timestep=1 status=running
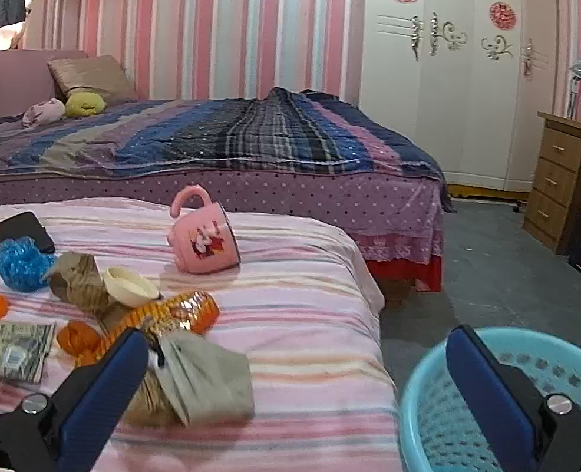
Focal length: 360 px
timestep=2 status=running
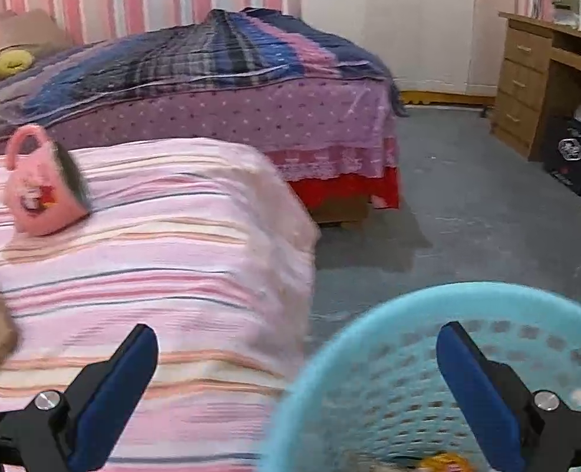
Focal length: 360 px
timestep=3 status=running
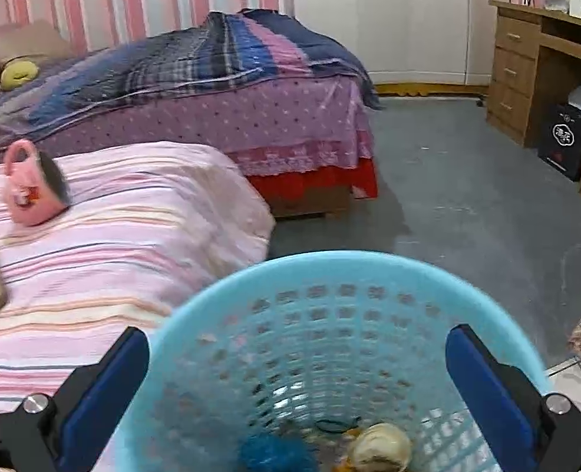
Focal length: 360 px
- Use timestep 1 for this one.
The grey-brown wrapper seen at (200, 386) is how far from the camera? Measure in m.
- 0.23 metres
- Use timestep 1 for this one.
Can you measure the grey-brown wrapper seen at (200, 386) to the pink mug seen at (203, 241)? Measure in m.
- 0.20 metres
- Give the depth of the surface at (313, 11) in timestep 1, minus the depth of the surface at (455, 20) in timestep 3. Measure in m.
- 0.52 metres
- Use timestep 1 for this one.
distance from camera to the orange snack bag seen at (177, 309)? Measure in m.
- 0.33 metres
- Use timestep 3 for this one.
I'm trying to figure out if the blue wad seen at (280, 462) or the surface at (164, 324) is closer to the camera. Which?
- the surface at (164, 324)
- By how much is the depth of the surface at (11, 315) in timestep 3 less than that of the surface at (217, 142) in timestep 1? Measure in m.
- 0.80 metres
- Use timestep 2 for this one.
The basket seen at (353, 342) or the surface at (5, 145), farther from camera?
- the surface at (5, 145)
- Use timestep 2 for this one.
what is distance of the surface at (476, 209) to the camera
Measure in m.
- 1.22 metres
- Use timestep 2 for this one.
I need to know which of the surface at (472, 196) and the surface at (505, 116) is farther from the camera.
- the surface at (505, 116)
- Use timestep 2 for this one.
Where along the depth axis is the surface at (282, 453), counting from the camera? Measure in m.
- 0.13 metres
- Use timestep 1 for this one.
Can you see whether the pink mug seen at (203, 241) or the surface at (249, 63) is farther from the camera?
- the surface at (249, 63)
